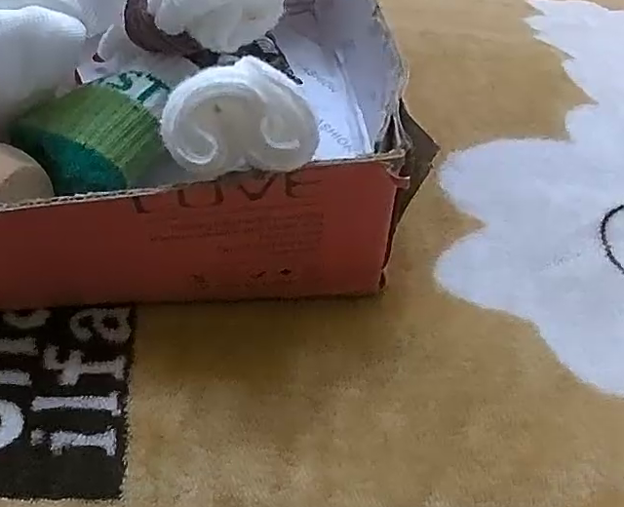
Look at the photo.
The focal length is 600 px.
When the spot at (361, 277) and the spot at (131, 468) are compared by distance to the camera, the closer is the spot at (131, 468).
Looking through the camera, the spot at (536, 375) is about 16 centimetres away.
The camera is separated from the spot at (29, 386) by 15 centimetres.
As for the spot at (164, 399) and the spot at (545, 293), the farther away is the spot at (545, 293).
